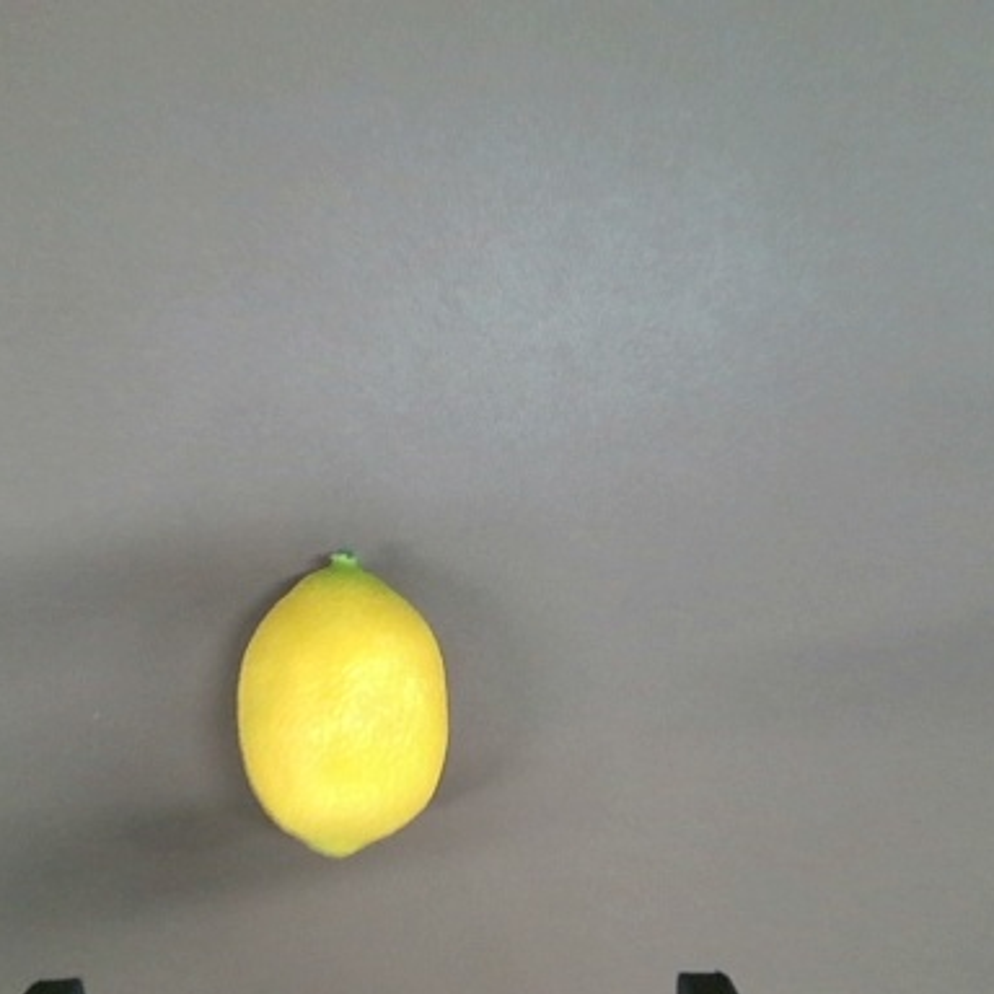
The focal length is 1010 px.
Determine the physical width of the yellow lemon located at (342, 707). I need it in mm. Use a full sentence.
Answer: From the image, the width of the yellow lemon located at (342, 707) is estimated at 70 millimetres.
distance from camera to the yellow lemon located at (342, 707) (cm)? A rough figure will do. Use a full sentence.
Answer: The yellow lemon located at (342, 707) lies at roughly 27 centimetres from the camera.
